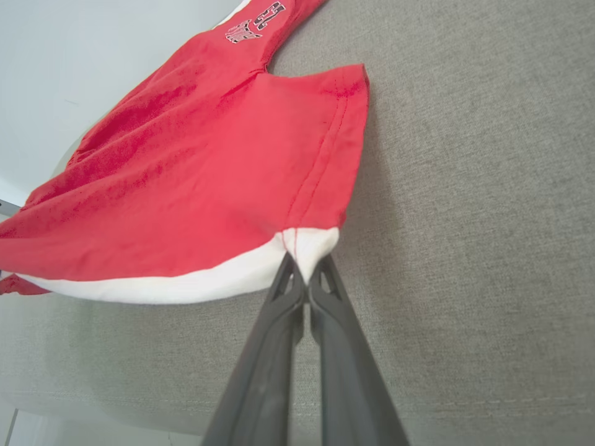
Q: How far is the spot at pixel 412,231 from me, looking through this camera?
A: 0.148 meters, roughly.
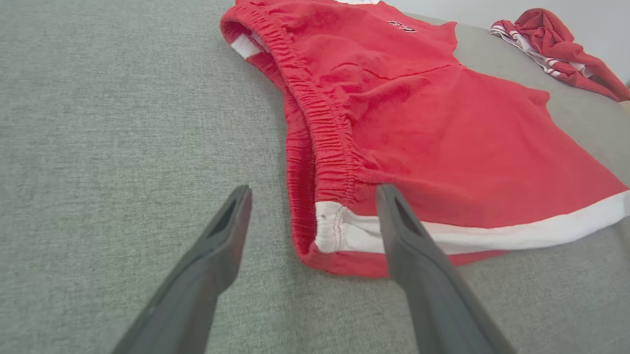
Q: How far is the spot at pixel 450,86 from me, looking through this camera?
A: 0.272 meters, roughly.
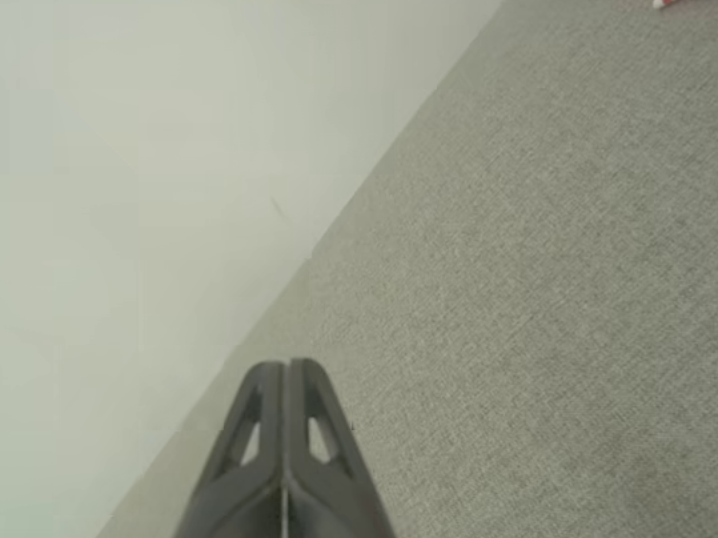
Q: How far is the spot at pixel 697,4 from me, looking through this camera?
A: 0.287 meters, roughly.
